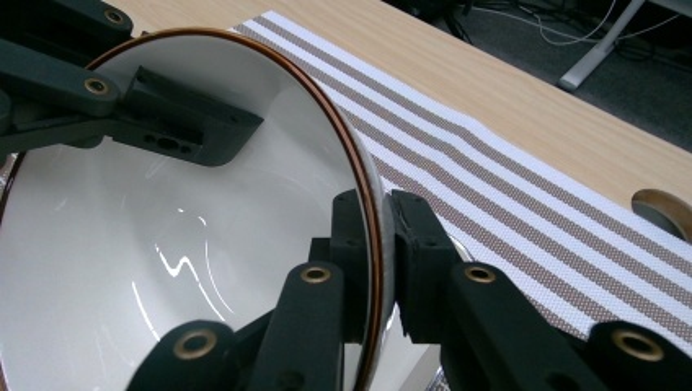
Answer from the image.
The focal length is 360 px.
i need the depth for point (x=70, y=267) 11.0 cm.
i need the depth for point (x=159, y=313) 13.5 cm.
i need the depth for the bowl at (x=164, y=220) 13.2 cm.
i need the depth for point (x=601, y=264) 21.2 cm.
i need the depth for point (x=461, y=215) 22.3 cm.
i need the depth for point (x=524, y=173) 25.0 cm.
